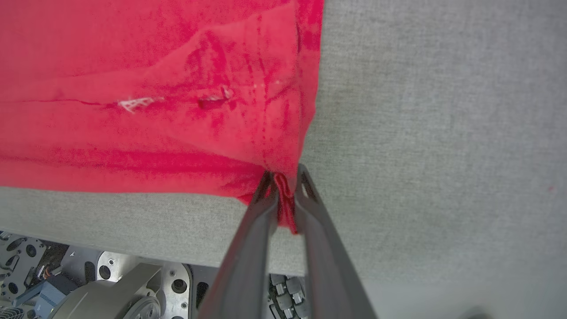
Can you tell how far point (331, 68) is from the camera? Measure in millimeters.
118
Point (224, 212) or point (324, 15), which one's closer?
point (324, 15)
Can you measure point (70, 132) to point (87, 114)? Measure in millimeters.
20
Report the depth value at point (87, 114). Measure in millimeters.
125
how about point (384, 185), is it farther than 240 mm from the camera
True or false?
false
